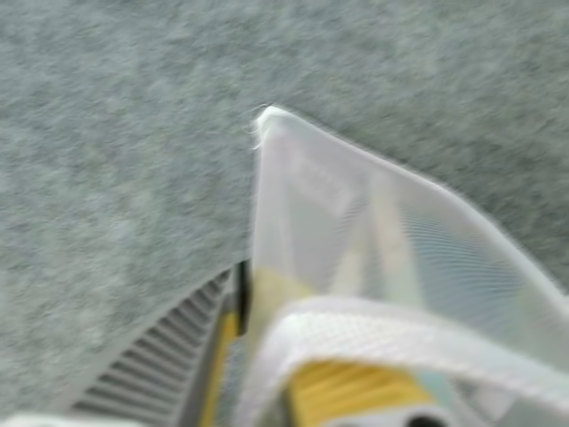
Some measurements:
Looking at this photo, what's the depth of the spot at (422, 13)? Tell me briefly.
About 280 mm from the camera.
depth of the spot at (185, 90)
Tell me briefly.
Looks like 265 mm.
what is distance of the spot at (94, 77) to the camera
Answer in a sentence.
It's roughly 258 mm from the lens.
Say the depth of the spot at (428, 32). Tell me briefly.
About 282 mm from the camera.
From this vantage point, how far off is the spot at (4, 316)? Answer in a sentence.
That's 259 mm.
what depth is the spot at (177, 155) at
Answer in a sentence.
The spot at (177, 155) sits about 266 mm away.
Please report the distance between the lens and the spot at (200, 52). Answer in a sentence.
Its depth is about 265 mm.
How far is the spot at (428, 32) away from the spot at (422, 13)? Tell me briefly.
~12 mm
